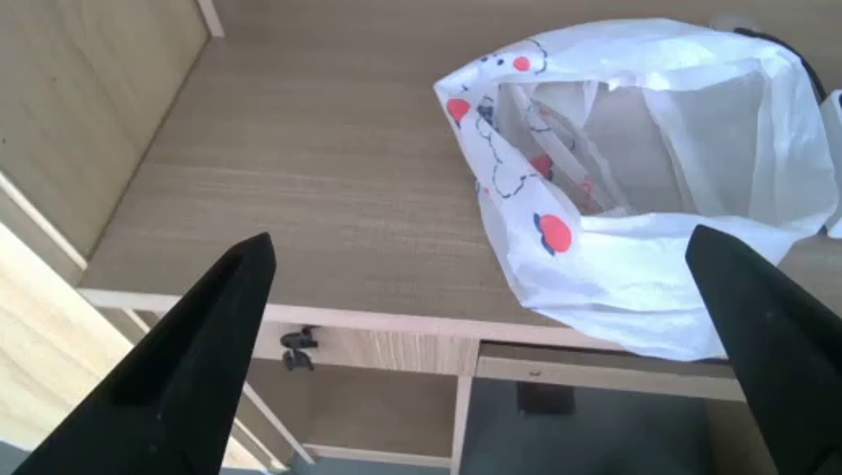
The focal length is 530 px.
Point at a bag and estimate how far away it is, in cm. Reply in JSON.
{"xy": [640, 130], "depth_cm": 48.8}
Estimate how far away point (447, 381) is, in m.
0.96
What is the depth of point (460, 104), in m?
0.40
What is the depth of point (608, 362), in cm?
47.0
